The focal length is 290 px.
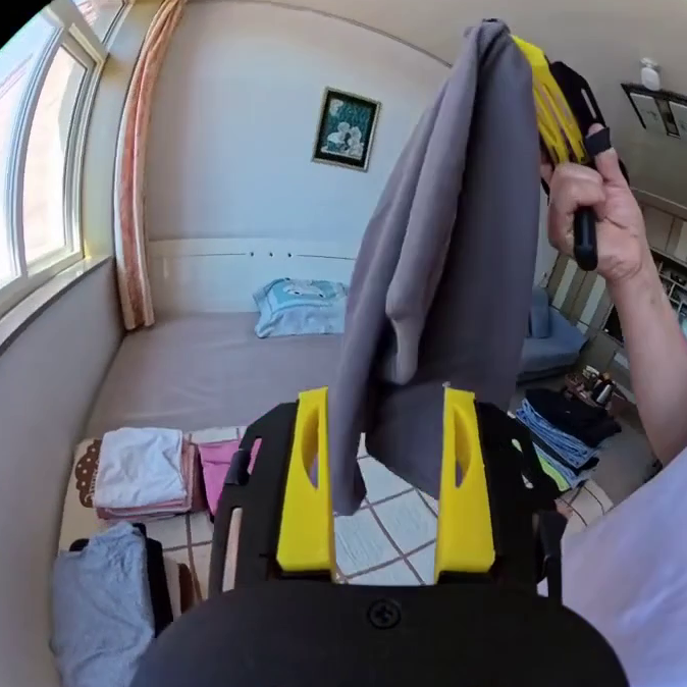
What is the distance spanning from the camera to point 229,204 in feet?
6.210

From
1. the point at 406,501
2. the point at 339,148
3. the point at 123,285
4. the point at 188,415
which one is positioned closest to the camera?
the point at 406,501

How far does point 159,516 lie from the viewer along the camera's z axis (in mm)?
621

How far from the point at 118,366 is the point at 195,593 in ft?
4.133

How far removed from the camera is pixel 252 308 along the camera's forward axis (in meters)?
2.194

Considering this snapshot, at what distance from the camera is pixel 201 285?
1979 mm

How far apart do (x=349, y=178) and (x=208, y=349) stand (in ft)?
5.527

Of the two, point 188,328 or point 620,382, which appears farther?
point 620,382

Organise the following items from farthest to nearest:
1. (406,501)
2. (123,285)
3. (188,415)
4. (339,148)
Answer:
(339,148) > (123,285) > (188,415) > (406,501)

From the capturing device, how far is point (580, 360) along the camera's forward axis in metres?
3.120

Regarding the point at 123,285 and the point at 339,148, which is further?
the point at 339,148

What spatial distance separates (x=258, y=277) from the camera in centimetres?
214.7

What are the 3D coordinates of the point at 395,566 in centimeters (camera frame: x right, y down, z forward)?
(13.4, 60.1, 61.1)

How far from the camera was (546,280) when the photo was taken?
3.696m

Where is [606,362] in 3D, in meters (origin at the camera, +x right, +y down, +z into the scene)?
(3.502, 0.088, 2.792)

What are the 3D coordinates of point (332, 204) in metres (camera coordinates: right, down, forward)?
(-0.102, -1.127, 2.202)

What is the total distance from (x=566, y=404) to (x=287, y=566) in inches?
48.93

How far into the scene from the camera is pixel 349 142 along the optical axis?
2.027m

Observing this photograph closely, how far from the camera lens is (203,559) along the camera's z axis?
56.5 centimetres

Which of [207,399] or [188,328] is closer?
[207,399]

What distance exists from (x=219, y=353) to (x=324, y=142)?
68.86 inches

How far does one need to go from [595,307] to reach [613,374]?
989mm

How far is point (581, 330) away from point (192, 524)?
15.269 feet
